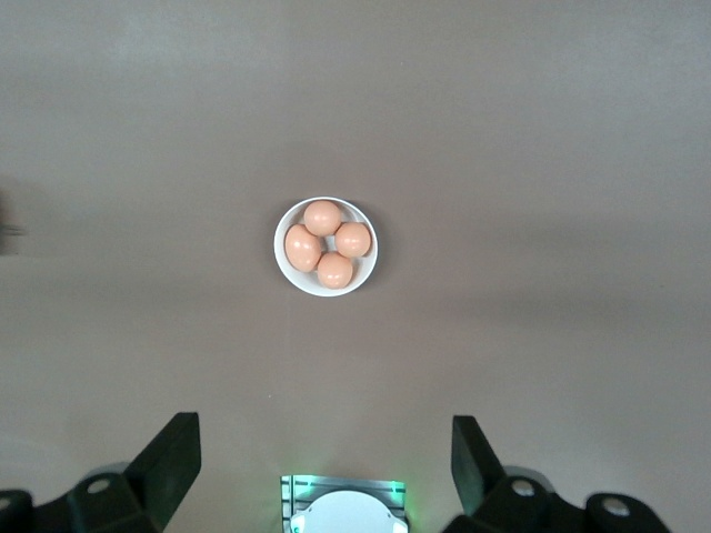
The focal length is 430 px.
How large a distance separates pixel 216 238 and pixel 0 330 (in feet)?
1.174

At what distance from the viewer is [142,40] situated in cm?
47.1

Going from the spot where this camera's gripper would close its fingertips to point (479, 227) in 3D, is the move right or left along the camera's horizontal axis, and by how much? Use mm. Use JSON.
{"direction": "right", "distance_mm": 158}

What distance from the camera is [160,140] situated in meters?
0.507

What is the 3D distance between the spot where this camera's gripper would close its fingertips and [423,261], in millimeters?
394

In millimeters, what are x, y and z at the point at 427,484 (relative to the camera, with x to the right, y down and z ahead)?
(107, 336, 663)

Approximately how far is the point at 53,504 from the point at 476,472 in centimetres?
10.9

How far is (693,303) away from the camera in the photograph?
1.775 feet

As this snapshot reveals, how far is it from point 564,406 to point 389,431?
252 millimetres

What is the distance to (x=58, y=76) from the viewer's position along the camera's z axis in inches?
19.20

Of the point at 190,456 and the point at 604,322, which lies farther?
the point at 604,322

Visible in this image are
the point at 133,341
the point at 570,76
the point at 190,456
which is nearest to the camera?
the point at 190,456

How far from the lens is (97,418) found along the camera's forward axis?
651 mm

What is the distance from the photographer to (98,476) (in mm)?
107

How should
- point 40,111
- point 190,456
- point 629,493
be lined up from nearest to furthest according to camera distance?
point 190,456 → point 40,111 → point 629,493

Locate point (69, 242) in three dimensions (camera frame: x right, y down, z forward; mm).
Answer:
(-377, -33, 556)

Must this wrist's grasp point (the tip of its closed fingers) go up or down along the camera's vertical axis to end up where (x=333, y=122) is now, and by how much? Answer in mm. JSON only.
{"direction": "up", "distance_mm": 226}

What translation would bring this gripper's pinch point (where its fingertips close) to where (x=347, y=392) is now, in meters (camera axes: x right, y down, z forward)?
(-0.005, 0.117, 0.449)

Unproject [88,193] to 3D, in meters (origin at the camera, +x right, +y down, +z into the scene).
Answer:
(-0.338, -0.093, 0.533)

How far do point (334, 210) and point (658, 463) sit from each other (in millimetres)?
604

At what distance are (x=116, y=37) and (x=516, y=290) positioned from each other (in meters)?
0.554

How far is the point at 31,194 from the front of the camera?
1.763 feet

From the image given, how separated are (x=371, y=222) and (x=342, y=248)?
5.8 cm

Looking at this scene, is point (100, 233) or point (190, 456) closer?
point (190, 456)

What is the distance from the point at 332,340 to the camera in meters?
0.585

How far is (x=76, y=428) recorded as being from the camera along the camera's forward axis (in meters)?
0.659

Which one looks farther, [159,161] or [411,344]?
[411,344]
